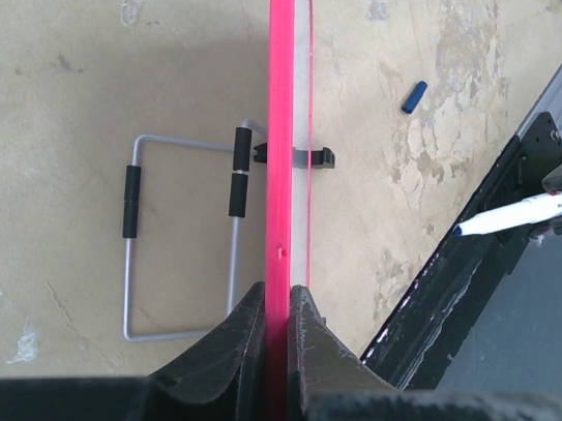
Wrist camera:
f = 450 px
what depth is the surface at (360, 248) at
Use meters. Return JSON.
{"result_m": 0.445}
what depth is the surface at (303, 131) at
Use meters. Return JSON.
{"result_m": 0.407}
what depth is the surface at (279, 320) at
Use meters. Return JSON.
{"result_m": 0.110}
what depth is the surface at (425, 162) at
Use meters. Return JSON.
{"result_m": 0.491}
